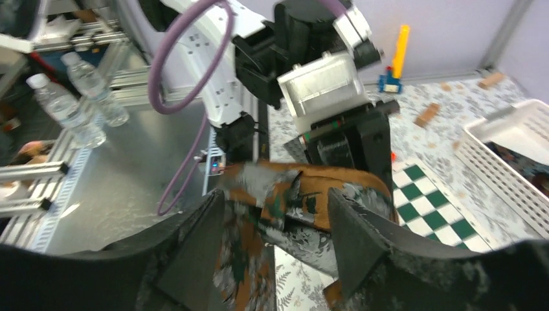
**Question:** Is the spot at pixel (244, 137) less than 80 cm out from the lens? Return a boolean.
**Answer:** True

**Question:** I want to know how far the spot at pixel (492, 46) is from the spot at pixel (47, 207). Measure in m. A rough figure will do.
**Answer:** It comes to 1.29 m.

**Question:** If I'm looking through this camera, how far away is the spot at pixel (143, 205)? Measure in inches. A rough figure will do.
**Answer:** The spot at pixel (143, 205) sits about 25 in away.

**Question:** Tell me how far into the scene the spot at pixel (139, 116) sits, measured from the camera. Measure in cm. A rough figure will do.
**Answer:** Maybe 84 cm.

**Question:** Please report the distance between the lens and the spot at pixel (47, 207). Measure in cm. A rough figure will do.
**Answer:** It's 66 cm away.

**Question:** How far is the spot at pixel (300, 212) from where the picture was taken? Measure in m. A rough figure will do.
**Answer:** Close to 0.16 m.

